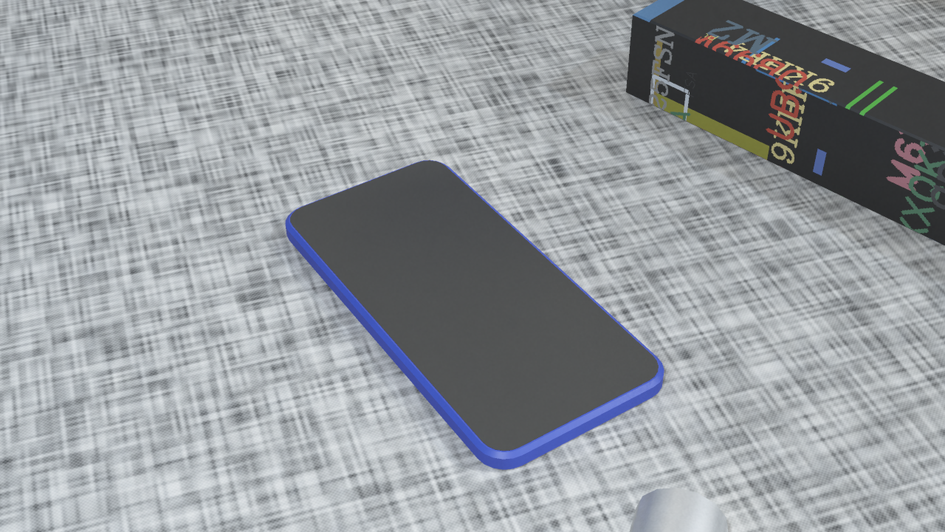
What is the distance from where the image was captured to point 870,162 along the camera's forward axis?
0.481 m

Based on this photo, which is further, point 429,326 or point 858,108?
point 858,108

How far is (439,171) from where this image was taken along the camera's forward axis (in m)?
0.501

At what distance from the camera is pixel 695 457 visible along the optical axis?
0.397 m

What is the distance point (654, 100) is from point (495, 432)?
0.691 ft

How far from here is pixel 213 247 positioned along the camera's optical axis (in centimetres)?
47.8

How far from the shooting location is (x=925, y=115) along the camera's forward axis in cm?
47.1

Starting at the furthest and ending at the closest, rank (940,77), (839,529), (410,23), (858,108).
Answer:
(410,23), (940,77), (858,108), (839,529)

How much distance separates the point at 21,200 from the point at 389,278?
0.534 feet

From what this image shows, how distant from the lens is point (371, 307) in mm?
440

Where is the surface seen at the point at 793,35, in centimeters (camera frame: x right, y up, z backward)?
(13.3, 9.5, -51.7)

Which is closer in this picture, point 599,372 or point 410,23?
point 599,372

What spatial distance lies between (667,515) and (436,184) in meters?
0.192

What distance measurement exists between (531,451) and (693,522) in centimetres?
6.4

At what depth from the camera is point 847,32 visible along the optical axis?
597 mm

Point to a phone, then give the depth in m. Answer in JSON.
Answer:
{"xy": [474, 312], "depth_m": 0.437}

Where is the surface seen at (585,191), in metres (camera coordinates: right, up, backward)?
(0.046, 0.030, -0.504)

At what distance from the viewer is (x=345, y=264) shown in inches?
18.01
